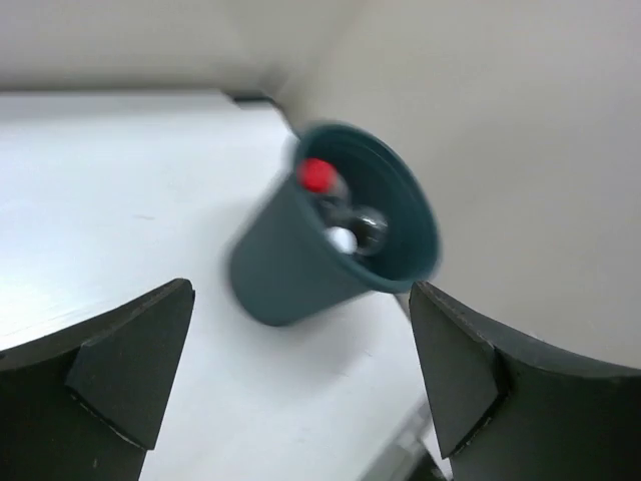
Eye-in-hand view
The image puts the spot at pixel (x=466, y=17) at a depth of 62.6 centimeters.
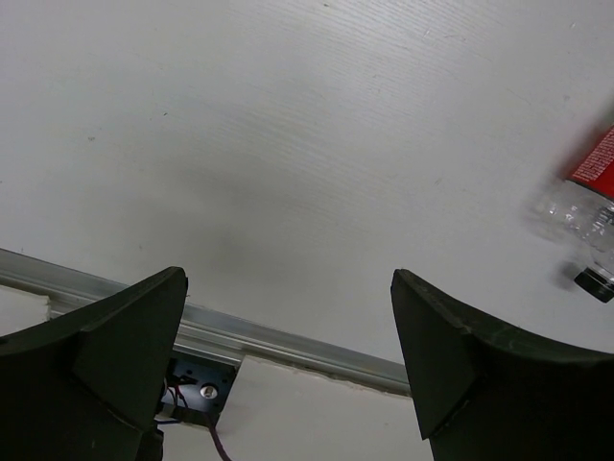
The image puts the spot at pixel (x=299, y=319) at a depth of 39.4 centimeters.
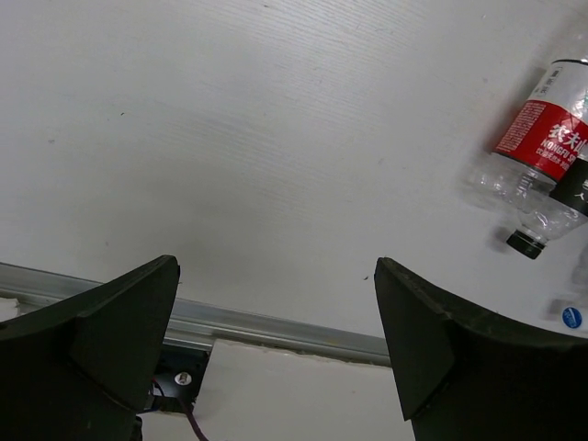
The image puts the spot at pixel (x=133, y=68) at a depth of 29.9 centimeters.
